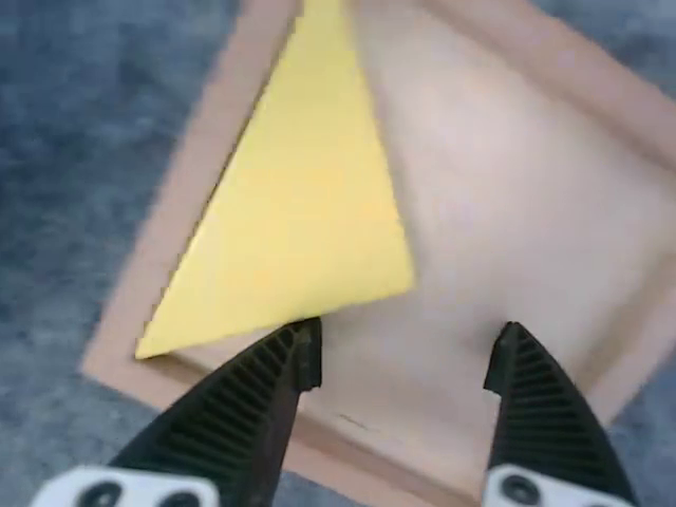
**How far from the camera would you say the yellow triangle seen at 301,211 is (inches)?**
The camera is 4.5 inches from the yellow triangle seen at 301,211.

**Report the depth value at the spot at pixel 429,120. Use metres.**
The spot at pixel 429,120 sits about 0.109 metres away.

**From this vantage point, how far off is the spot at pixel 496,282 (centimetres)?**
Looks like 12.0 centimetres.

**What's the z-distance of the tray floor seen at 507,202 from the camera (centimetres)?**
Looks like 11.5 centimetres.

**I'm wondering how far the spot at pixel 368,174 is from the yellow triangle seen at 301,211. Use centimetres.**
Roughly 1.8 centimetres in a straight line.

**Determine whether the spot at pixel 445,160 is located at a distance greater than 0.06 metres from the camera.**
yes

